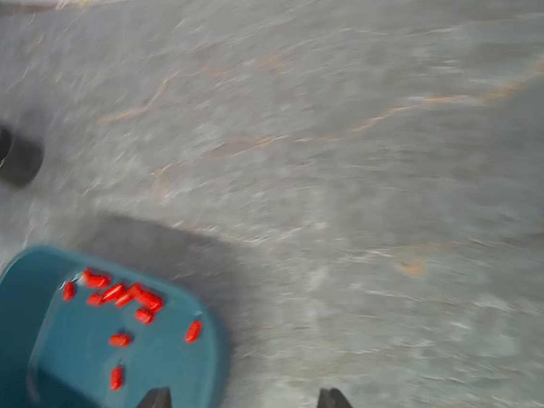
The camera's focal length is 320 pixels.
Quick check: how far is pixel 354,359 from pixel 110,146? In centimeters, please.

About 35.5 centimeters

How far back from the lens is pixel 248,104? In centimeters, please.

About 37.0 centimeters

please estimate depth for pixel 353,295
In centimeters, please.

About 28.1 centimeters

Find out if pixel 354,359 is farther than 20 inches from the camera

No

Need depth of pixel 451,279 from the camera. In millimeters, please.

About 273 millimeters

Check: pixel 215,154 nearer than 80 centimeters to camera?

Yes

